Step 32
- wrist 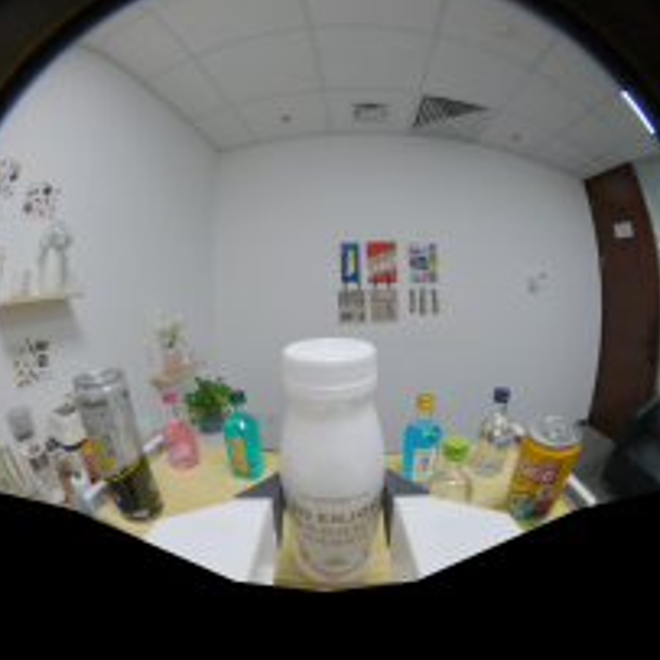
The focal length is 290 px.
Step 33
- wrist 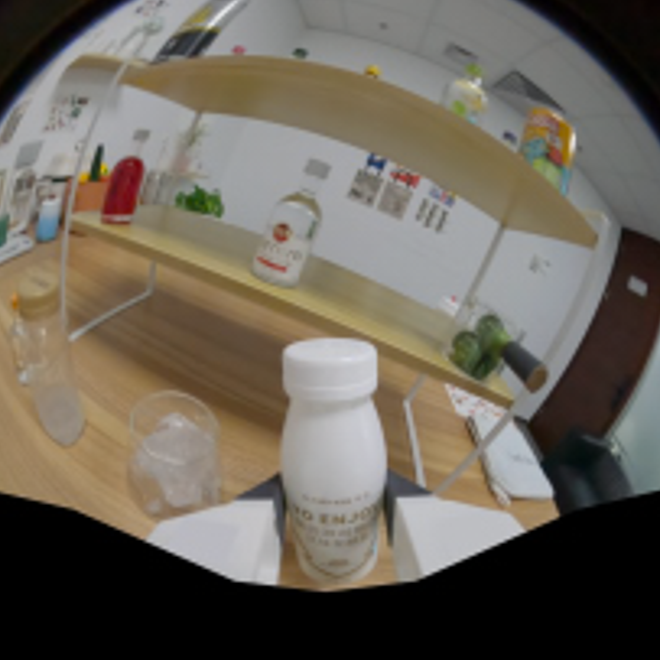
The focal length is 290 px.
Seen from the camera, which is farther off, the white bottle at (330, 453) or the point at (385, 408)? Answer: point at (385, 408)
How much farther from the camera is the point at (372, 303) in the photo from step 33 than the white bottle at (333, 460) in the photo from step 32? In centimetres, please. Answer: 17.7
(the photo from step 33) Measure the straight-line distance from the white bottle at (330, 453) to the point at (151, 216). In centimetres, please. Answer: 32.8
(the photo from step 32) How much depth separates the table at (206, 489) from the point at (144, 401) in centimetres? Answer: 92.6
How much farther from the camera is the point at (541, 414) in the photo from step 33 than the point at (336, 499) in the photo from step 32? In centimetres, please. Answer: 215.9
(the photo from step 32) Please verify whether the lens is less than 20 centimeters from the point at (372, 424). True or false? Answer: true
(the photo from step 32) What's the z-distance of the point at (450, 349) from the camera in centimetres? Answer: 194.4
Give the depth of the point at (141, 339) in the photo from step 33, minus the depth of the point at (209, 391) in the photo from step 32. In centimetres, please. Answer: -105.6
